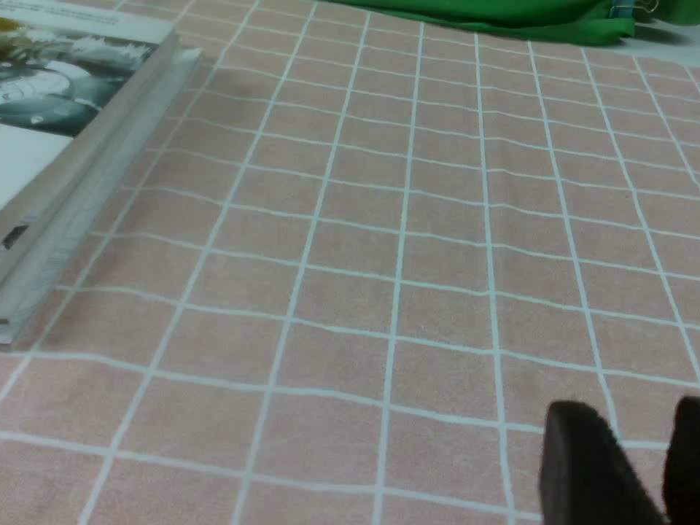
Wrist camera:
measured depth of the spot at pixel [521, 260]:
401 mm
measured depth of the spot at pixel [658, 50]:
723 mm
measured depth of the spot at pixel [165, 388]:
295 mm
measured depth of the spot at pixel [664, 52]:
720 mm
